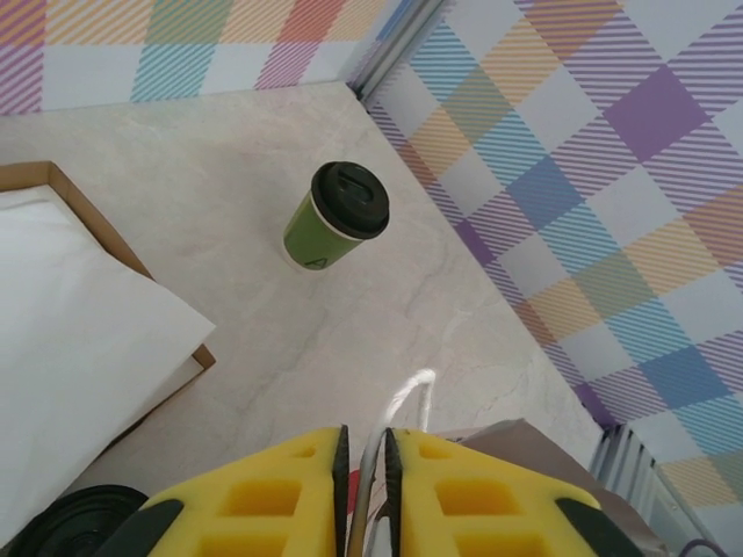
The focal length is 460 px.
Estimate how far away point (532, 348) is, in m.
0.709
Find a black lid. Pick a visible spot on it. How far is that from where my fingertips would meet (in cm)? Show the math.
Where the fingertips would meet: pixel (368, 452), depth ≈ 9.3 cm
Black lid: pixel (350, 196), depth ≈ 43.9 cm
Ahead = object depth − fingertip depth = 43.9 − 9.3 = 34.6 cm
Right of the fingertips ≈ -1.5 cm
Down from the fingertips ≈ -11.5 cm
Distance = √(ahead² + right² + down²) = √(34.6² + (-1.5)² + (-11.5)²) = 36.5 cm
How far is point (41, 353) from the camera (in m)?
0.302
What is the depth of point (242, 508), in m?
0.071
